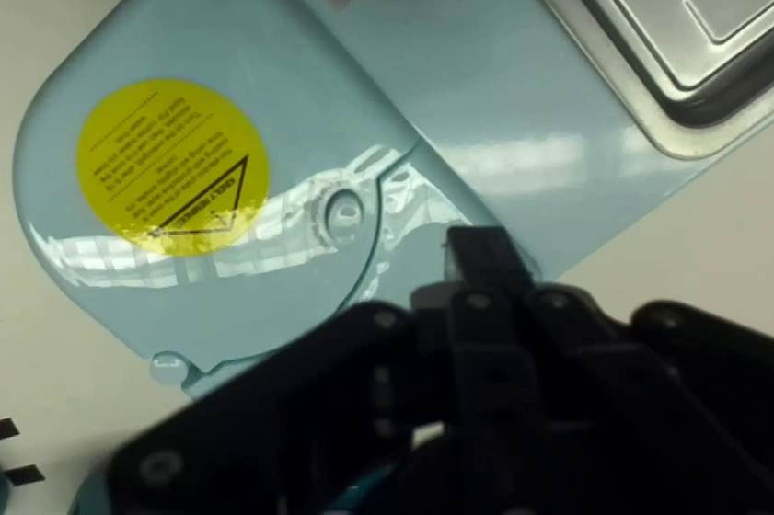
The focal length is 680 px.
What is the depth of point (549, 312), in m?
0.124
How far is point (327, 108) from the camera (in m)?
0.221
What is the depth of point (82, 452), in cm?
56.0
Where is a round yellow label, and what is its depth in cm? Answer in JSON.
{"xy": [172, 159], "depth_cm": 22.6}
